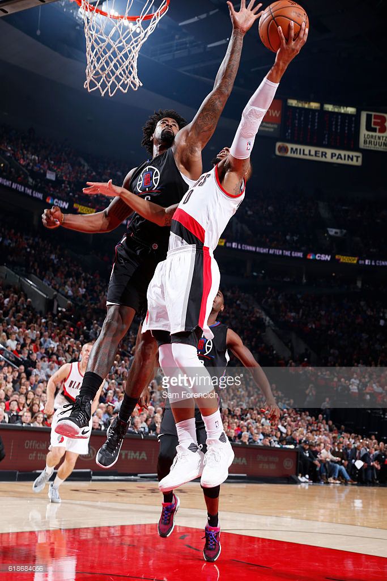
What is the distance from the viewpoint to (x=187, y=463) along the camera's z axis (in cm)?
382

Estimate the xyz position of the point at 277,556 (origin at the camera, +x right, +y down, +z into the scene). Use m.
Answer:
(0.70, 2.19, 4.71)

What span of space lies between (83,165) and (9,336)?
13454 millimetres

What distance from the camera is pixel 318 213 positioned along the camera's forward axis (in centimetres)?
3062

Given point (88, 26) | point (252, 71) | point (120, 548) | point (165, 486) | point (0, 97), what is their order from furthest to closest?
point (252, 71) > point (0, 97) > point (88, 26) > point (120, 548) > point (165, 486)

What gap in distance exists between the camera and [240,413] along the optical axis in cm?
1677

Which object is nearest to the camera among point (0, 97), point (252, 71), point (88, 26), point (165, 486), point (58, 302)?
point (165, 486)

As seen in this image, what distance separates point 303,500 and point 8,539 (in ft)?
22.8

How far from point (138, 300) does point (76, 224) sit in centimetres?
75

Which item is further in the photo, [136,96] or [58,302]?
[136,96]

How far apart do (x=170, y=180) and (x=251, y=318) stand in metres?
22.0

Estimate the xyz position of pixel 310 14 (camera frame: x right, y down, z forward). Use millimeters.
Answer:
(4563, -10725, 22188)

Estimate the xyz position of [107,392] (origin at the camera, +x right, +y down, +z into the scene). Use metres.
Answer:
(-2.06, 2.44, 13.61)

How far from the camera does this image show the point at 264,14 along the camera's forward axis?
402cm

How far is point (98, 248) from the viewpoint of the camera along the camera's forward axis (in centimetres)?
2598

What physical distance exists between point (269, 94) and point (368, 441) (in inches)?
624

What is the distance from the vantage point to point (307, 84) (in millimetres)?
30125

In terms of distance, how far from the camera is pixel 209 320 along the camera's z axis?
19.1ft

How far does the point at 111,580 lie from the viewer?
3590 mm

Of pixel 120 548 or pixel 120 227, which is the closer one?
pixel 120 548

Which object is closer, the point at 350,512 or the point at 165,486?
the point at 165,486

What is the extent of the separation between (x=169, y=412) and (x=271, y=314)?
2214 cm

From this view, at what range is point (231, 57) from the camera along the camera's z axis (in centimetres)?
402
